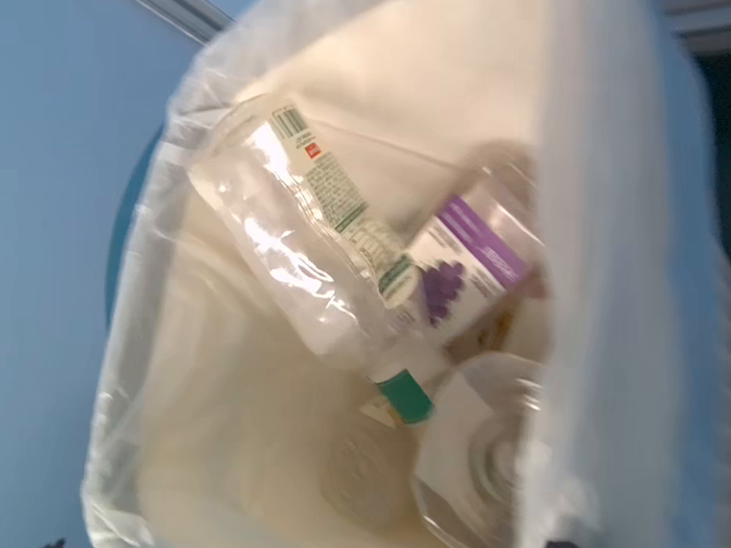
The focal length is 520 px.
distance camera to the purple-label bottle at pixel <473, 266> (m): 0.286
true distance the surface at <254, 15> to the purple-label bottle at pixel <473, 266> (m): 0.160
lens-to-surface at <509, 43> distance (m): 0.217
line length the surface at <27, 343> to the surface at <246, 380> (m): 0.413
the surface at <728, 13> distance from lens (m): 0.361
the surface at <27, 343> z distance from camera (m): 0.549
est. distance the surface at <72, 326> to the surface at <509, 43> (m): 0.564
